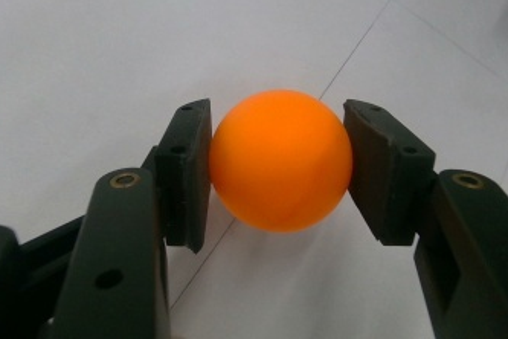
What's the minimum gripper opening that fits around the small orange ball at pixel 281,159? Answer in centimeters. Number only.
3.8
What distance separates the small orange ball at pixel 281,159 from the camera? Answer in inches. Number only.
3.1
